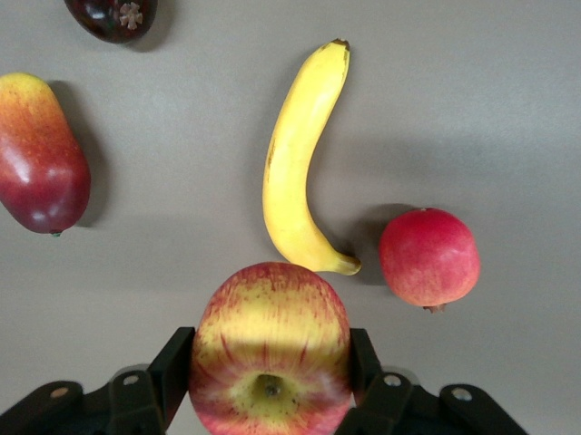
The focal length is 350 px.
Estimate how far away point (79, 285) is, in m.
0.34
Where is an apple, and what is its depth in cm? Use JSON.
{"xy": [269, 369], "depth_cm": 12.8}
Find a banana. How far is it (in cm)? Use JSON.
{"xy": [297, 237], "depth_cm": 28.4}
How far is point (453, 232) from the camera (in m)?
0.25
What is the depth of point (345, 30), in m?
0.28
